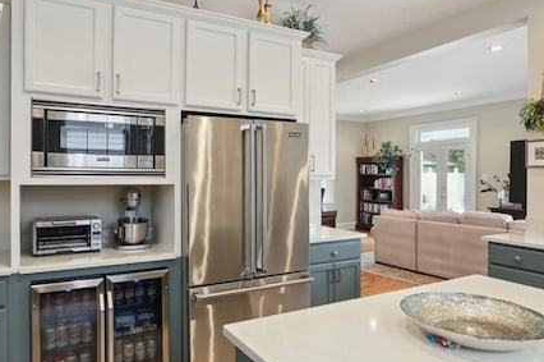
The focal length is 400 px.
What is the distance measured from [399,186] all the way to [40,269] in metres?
8.78

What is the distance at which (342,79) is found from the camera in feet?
17.5

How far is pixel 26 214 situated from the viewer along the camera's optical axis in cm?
244

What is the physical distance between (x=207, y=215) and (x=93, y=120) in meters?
0.89

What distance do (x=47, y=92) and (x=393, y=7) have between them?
3053mm

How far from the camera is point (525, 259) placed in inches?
115

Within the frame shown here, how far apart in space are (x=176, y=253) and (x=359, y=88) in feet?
18.3

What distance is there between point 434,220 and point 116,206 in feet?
13.8

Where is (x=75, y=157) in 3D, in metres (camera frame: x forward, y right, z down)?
(2.21, -1.14, -0.13)

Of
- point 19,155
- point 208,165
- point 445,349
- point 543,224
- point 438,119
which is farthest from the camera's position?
point 438,119

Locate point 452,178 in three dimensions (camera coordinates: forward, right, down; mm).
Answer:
(8977, 3870, -59)

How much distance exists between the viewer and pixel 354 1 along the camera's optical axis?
3.59m

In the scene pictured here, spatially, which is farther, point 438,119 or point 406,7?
point 438,119

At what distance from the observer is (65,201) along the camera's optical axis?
2.57 meters

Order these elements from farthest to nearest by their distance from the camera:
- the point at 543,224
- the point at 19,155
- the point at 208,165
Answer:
the point at 543,224 → the point at 208,165 → the point at 19,155

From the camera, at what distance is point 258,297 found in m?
2.70

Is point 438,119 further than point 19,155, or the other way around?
point 438,119

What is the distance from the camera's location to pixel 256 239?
2652 millimetres

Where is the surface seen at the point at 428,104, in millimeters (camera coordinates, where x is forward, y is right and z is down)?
(8893, 3338, -1658)

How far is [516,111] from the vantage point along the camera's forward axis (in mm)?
7908

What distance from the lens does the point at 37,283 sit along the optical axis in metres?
2.06

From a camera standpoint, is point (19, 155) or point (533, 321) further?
point (19, 155)

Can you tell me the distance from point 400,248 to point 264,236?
12.0 ft
